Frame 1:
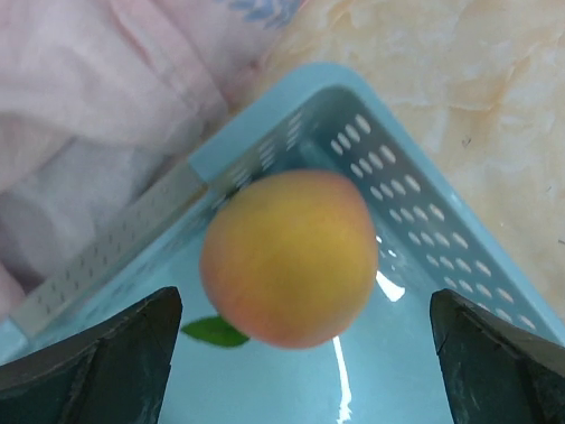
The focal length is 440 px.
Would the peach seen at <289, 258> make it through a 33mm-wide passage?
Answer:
no
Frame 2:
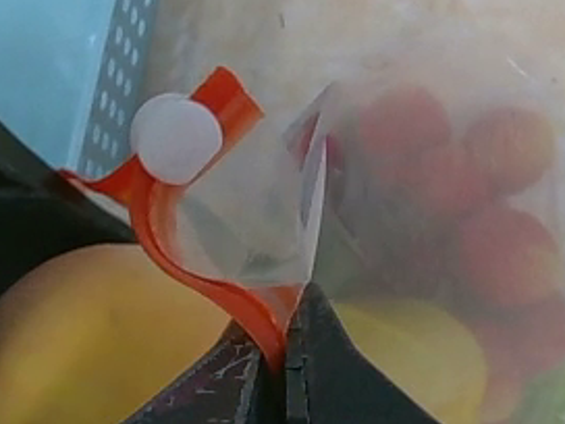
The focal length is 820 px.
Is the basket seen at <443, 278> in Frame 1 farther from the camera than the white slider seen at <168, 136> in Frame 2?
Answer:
yes
